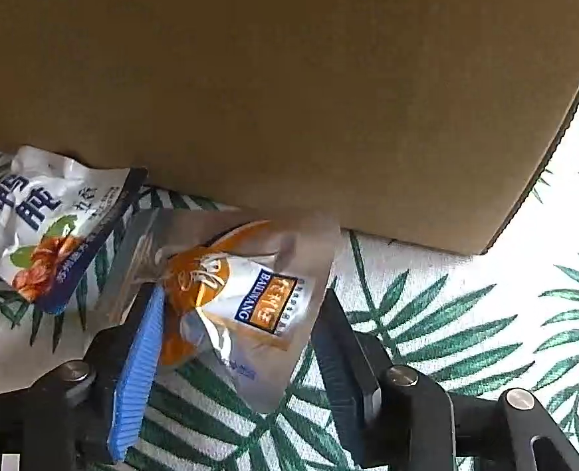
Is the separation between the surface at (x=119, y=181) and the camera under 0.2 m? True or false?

true

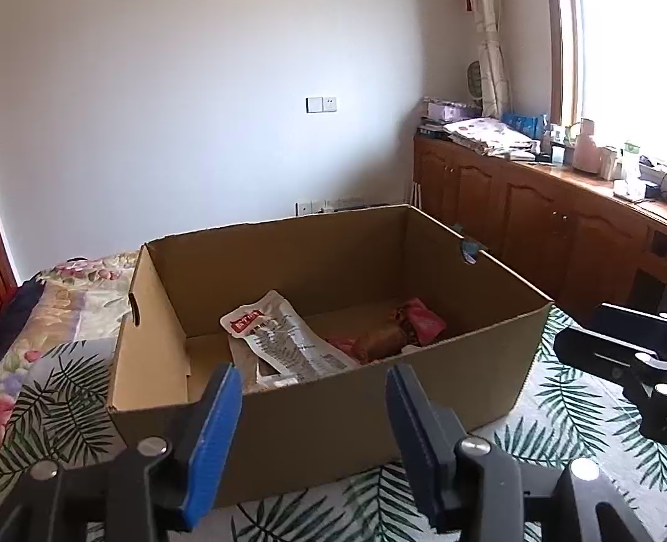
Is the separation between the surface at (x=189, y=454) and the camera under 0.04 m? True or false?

false

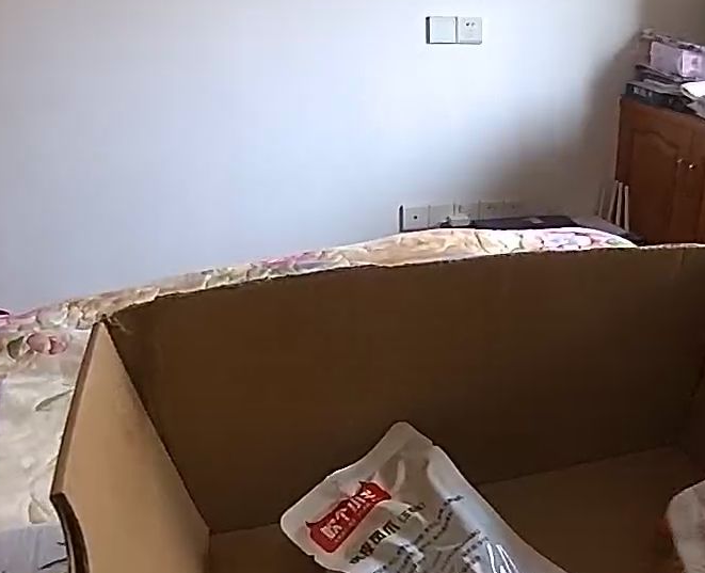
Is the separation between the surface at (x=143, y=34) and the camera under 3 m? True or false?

true

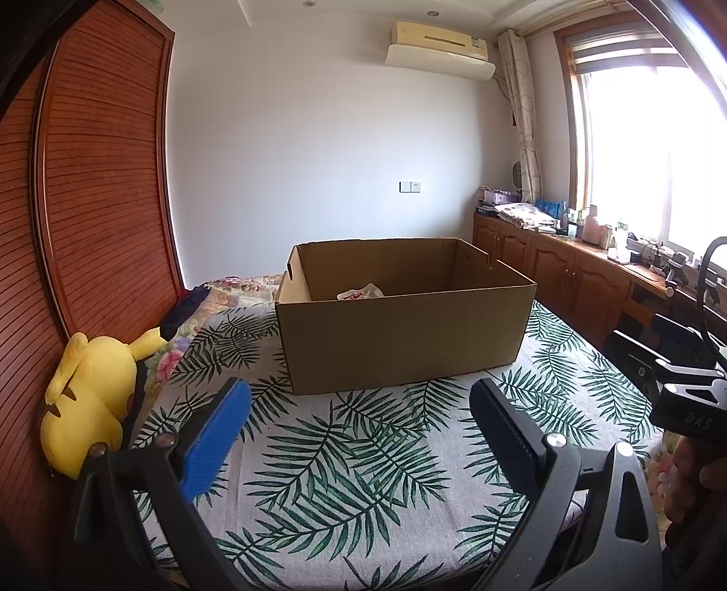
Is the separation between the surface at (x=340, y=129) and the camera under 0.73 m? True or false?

false

